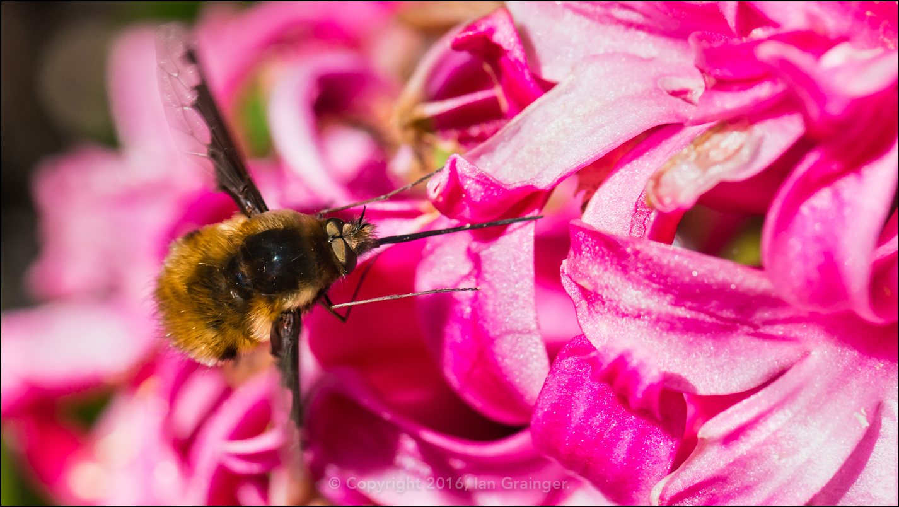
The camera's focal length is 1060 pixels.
Q: Grasp planning: width of the bee fly at pixel (250, 245)?
A: 0.8 inches.
Q: What depth does the camera see the pink petal at pixel (563, 133) at?
A: 1.7 inches.
